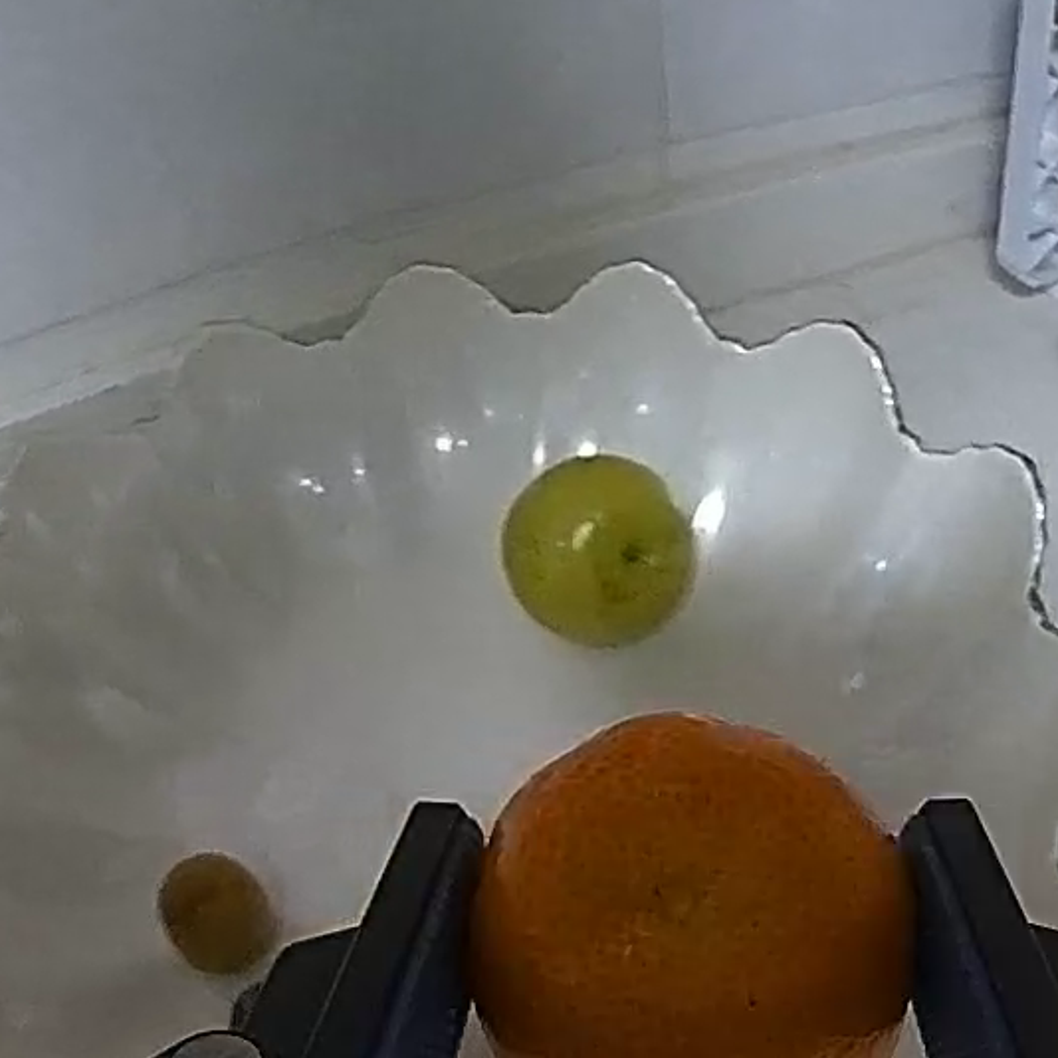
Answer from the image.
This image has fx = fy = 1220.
Question: If the box drawn around the green fruit @ (599, 549) is expanded until it covers the small yellow fruit @ (212, 906) too, which vertical edge of the box stays where it was, the left or right one?
Answer: Right

Question: After img = np.fliplr(img), which side of the green fruit @ (599, 549) is the small yellow fruit @ (212, 906) on, left or right?
Answer: Right

Question: If you swept your eyes up from the bottom edge of the picture, which of the green fruit @ (599, 549) or the small yellow fruit @ (212, 906) would you come to first?
Answer: The small yellow fruit

